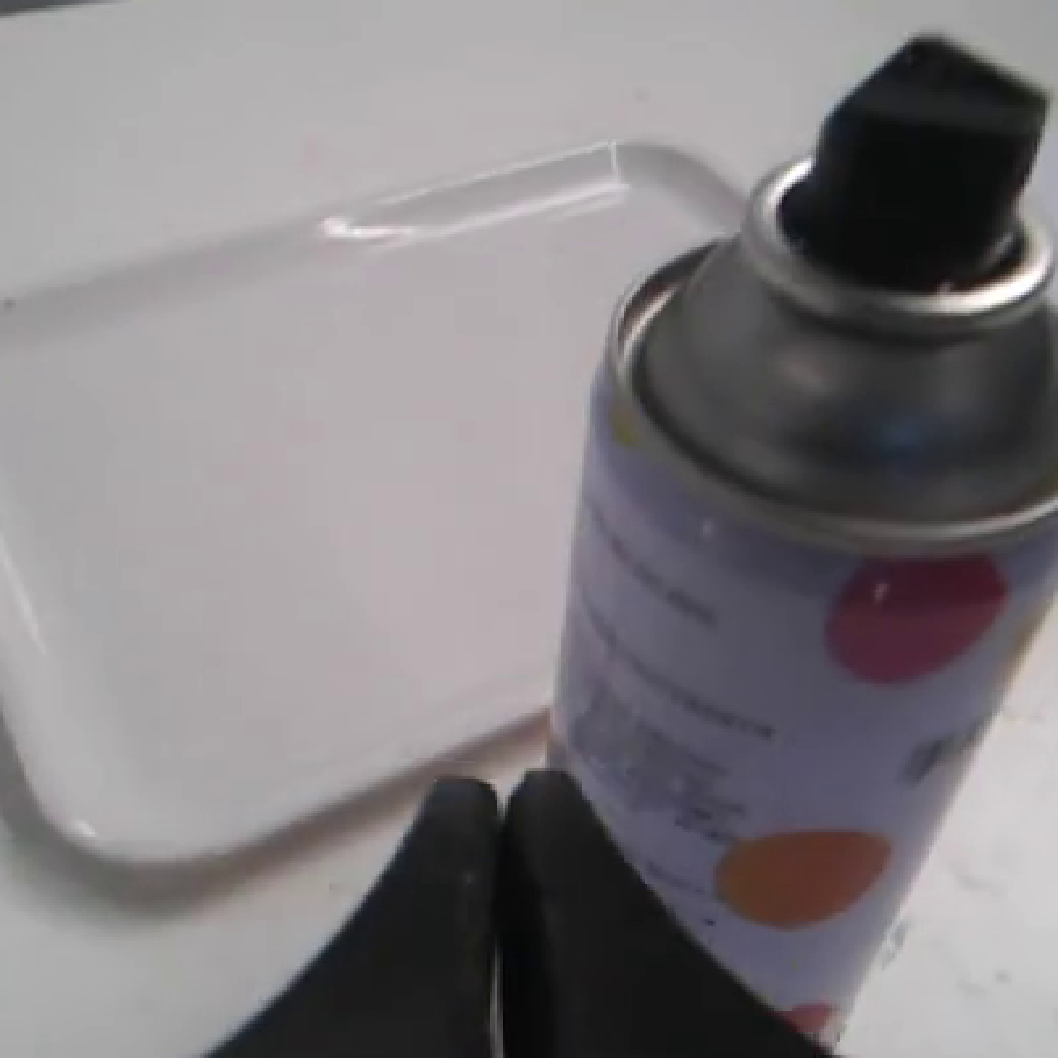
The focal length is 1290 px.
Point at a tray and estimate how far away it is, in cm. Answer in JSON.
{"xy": [243, 485], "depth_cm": 32.2}
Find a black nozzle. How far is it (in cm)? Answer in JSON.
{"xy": [904, 203], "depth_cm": 12.7}
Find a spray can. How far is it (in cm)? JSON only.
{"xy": [851, 448], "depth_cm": 13.2}
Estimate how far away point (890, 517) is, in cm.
13.1
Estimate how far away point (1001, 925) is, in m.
0.25
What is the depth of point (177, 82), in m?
0.47
